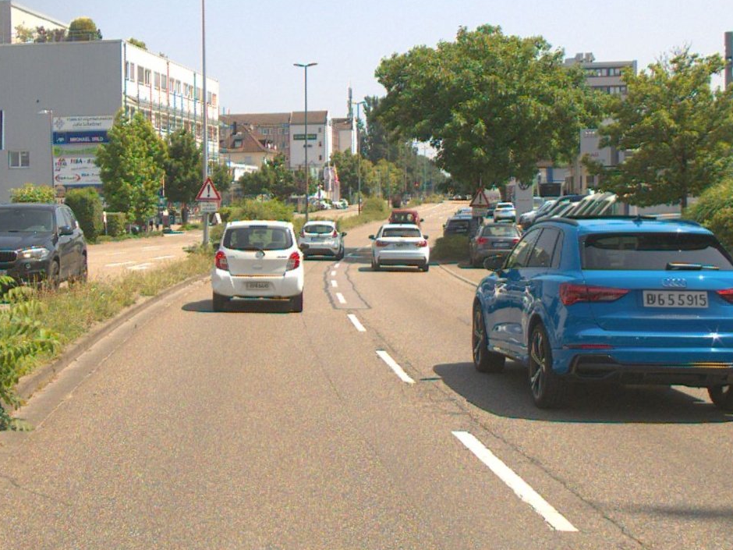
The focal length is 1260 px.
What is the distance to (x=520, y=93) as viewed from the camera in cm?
4601

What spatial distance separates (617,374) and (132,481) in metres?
4.17

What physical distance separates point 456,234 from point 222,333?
1683 inches

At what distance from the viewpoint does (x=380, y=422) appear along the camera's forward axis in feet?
32.2

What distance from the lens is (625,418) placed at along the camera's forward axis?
1039cm

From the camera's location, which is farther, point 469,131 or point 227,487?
point 469,131

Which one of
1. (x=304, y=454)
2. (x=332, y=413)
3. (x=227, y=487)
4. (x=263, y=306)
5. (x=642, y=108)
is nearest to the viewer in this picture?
(x=227, y=487)

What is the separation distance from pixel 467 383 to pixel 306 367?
190 cm

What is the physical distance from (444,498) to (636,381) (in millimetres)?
3221

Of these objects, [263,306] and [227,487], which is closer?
[227,487]

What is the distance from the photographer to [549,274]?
11.1 m

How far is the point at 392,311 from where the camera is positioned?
71.6 feet

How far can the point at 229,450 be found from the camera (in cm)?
849

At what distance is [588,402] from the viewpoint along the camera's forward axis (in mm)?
10314

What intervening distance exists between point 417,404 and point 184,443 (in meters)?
2.77

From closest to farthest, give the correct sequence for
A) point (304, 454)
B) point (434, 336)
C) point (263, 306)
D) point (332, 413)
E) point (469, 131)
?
point (304, 454) → point (332, 413) → point (434, 336) → point (263, 306) → point (469, 131)

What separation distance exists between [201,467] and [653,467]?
287 centimetres

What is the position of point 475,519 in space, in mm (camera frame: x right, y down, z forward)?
(556, 1209, 6685)

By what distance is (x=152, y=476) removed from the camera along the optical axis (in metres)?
7.63

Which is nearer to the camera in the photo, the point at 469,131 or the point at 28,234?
the point at 28,234

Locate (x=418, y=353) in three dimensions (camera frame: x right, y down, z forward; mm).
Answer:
(600, 880, 15076)

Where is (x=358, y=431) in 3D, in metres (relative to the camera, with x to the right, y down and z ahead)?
(-0.06, 1.09, 9.32)

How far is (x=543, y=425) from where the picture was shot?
9.90m
